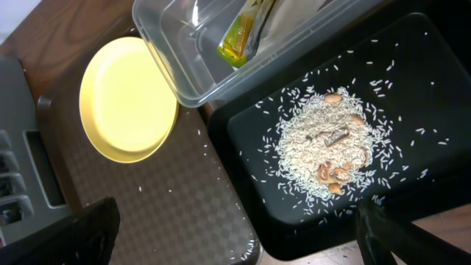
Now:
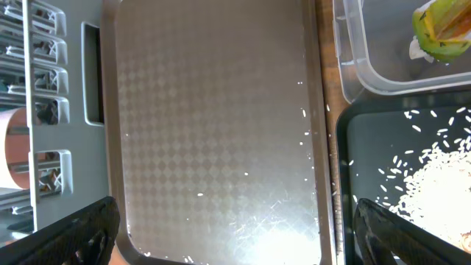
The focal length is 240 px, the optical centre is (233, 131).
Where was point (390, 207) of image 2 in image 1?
[276, 173]
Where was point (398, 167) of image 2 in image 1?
[268, 143]
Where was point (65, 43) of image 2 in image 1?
[13, 152]
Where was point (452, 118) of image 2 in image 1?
[281, 97]
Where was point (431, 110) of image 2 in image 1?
[268, 97]
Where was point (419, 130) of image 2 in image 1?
[268, 113]
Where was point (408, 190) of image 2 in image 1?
[280, 155]
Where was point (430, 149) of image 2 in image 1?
[279, 122]
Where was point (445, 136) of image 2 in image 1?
[283, 110]
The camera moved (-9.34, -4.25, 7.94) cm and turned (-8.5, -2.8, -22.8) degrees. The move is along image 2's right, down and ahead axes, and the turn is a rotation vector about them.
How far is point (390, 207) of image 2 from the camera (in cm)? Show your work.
In image 1: (276, 173)
Lens distortion: small
With the camera's turn undone = (276, 173) rotated by (8.5, 2.8, 22.8) degrees = (274, 154)
Shift in x = 274 - 390 = -116 px
Pixels from centre = 274 - 233 = 41 px
Depth = (focal length * move right - pixels from centre * move ahead) / shift = (240 * (-9.34) - 41 * 7.94) / (-116) = (-2241.6 - 325.54) / (-116) = -2567.14 / (-116) = 22.1 cm
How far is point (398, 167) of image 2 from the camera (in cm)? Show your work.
In image 1: (268, 143)
Lens distortion: small
With the camera's turn undone = (268, 143) rotated by (8.5, 2.8, 22.8) degrees = (279, 123)
Shift in x = 279 - 398 = -119 px
Pixels from centre = 279 - 233 = 46 px
Depth = (focal length * move right - pixels from centre * move ahead) / shift = (240 * (-9.34) - 46 * 7.94) / (-119) = (-2241.6 - 365.24) / (-119) = -2606.84 / (-119) = 21.9 cm
